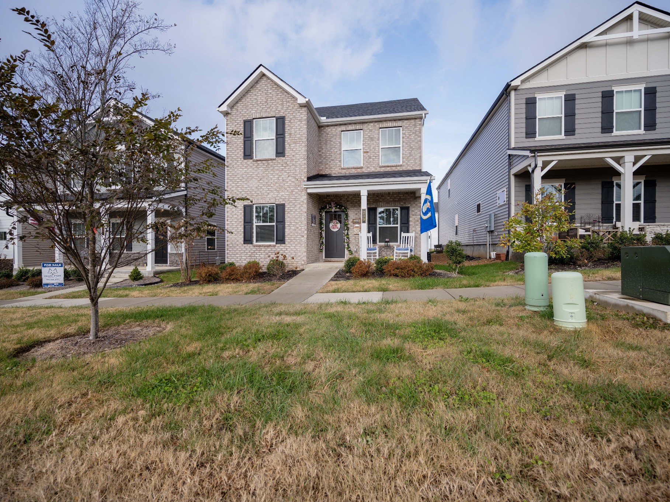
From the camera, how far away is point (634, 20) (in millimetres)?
11374

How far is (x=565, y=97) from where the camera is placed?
477 inches

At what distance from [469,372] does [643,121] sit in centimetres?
1510

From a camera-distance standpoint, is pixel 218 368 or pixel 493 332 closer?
pixel 218 368

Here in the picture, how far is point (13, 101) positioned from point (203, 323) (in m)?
3.19

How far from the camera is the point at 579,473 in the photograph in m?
1.60

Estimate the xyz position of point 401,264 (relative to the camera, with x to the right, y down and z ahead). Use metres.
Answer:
(2.04, 0.40, 9.45)

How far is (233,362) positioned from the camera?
303 centimetres

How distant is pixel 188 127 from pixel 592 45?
15.6 meters

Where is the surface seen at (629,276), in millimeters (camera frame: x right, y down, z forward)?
(4259, 363, 4455)

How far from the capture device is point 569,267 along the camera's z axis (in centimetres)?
913

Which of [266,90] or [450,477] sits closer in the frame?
[450,477]

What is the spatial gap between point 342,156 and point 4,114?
11669mm

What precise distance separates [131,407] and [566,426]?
3038 millimetres

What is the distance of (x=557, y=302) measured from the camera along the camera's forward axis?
153 inches

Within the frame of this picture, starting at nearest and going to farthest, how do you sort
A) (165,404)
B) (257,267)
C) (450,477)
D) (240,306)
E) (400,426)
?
(450,477)
(400,426)
(165,404)
(240,306)
(257,267)

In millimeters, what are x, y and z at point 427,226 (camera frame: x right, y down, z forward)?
(3147, -840, 10556)

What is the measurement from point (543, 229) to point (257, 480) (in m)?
8.48

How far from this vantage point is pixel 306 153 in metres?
12.5

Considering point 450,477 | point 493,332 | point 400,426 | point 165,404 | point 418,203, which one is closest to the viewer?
point 450,477

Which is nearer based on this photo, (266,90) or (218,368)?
(218,368)

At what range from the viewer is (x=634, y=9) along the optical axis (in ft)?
37.0

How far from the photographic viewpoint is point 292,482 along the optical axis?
162 centimetres
